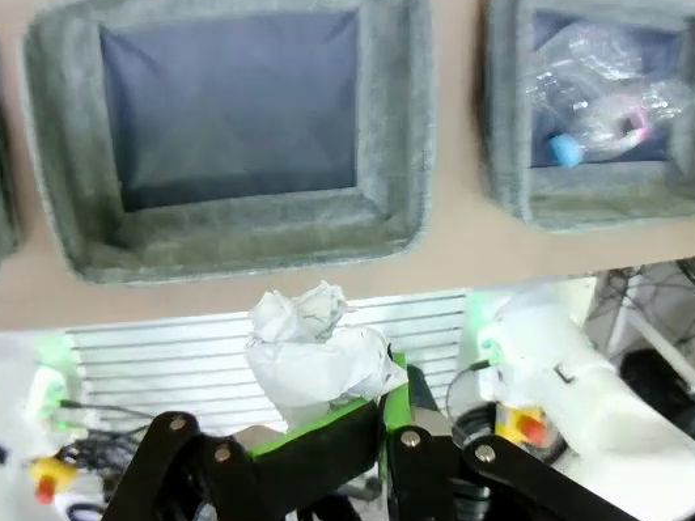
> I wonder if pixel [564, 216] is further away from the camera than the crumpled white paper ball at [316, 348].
Yep.
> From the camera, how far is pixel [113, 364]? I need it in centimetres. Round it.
About 63 cm.
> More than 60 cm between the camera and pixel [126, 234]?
Nope.
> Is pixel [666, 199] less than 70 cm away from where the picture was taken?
Yep.
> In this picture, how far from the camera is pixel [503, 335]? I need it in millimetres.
About 685 mm.
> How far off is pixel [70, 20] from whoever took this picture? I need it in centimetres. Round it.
About 28 cm.
